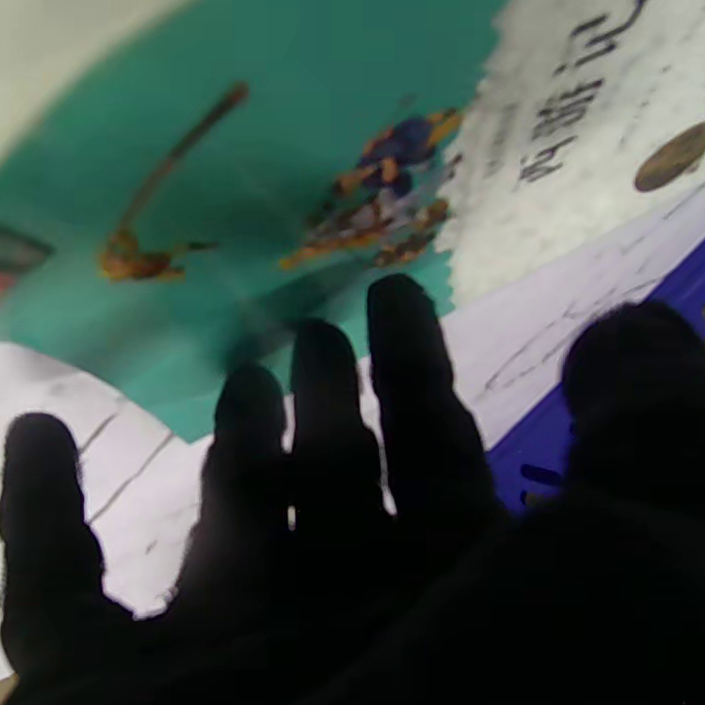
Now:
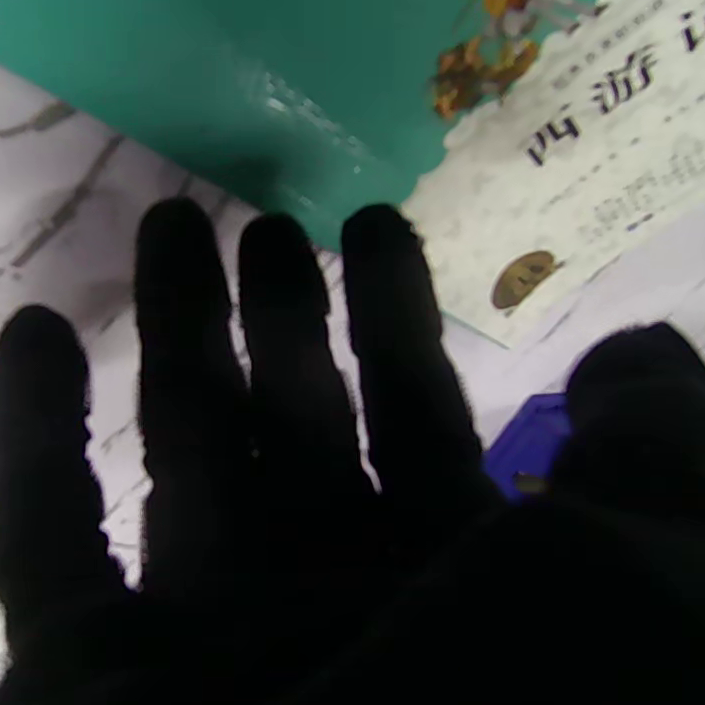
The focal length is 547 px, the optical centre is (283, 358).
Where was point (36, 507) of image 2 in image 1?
moved
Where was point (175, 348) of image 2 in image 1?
moved
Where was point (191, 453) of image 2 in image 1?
moved
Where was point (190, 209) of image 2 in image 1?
moved
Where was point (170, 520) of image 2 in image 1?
on the gripper
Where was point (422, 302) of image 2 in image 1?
on the gripper
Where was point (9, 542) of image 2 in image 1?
on the gripper
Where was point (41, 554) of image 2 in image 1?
on the gripper
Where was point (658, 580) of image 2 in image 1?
on the gripper
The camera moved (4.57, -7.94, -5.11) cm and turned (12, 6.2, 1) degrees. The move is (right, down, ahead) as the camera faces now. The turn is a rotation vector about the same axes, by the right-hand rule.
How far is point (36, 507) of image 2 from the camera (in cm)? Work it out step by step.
In image 1: it moved, so can't triangulate
Depth by eye ≈ 9.4 cm
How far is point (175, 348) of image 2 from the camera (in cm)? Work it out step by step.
In image 1: it moved, so can't triangulate
Depth by eye ≈ 9.8 cm
